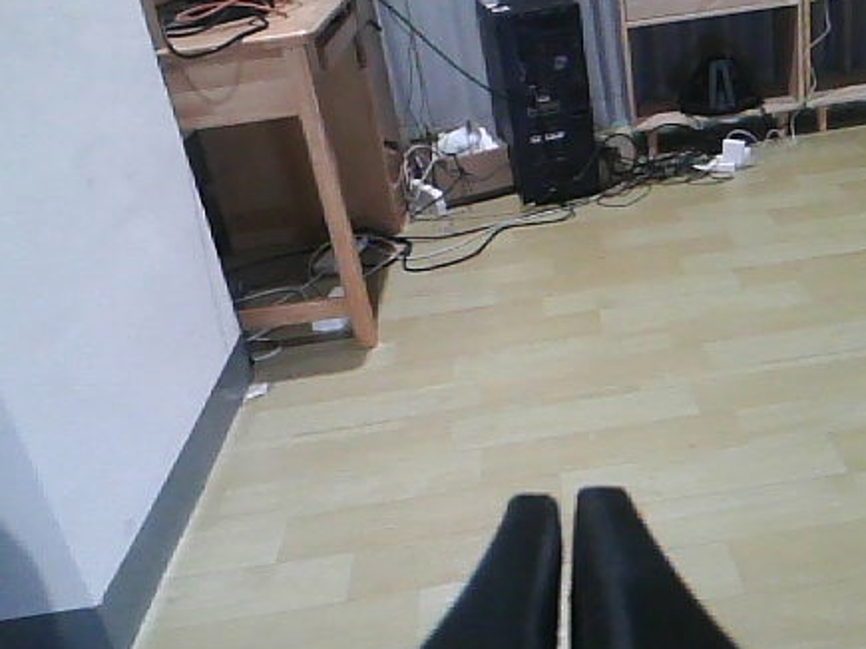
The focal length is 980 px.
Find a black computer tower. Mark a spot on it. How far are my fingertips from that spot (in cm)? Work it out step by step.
Where the fingertips would meet: at (569, 556), depth: about 12.0 cm
Black computer tower: at (530, 24), depth: about 254.2 cm
Ahead = object depth - fingertip depth = 254.2 - 12.0 = 242.2 cm
Right of the fingertips: about -9.5 cm
Down from the fingertips: about -76.9 cm
Total distance = sqrt(ahead^2 + right^2 + down^2) = sqrt(242.2^2 + (-9.5)^2 + (-76.9)^2) = 254.3 cm
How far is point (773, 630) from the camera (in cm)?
122.0
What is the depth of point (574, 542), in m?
0.084
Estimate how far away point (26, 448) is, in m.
1.293
